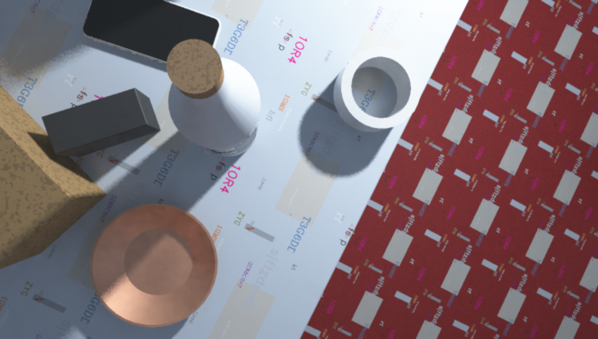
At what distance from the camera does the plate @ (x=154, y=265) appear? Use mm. about 504 millimetres
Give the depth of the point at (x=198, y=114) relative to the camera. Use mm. about 288 millimetres
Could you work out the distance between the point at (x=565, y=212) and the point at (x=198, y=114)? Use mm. about 1696 millimetres
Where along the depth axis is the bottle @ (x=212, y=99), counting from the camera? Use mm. about 249 millimetres
